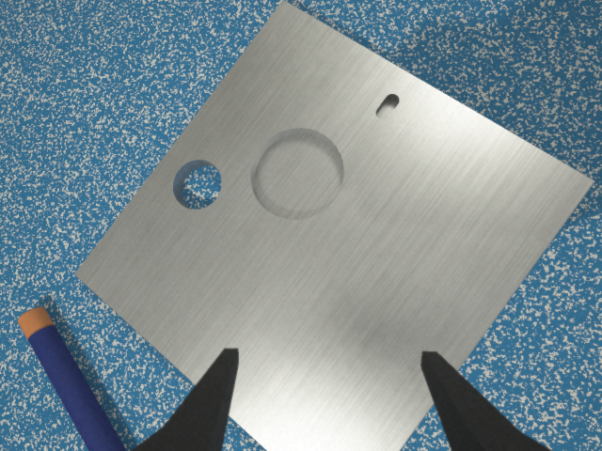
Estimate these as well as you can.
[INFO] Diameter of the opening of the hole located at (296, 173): 53 mm
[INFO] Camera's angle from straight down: 14 deg
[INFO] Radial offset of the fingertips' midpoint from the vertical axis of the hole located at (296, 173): 89 mm
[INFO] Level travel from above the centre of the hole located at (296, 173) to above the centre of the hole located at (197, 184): 58 mm
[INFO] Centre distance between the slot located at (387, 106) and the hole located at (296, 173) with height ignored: 62 mm
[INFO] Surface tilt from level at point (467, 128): 0 deg
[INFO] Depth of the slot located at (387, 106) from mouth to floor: 7 mm
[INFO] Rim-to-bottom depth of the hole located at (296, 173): 9 mm
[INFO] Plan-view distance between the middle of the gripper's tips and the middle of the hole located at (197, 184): 118 mm
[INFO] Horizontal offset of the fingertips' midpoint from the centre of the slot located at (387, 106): 122 mm
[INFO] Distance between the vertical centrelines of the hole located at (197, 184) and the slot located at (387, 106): 116 mm
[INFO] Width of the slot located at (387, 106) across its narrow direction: 8 mm
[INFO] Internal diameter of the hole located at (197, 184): 30 mm
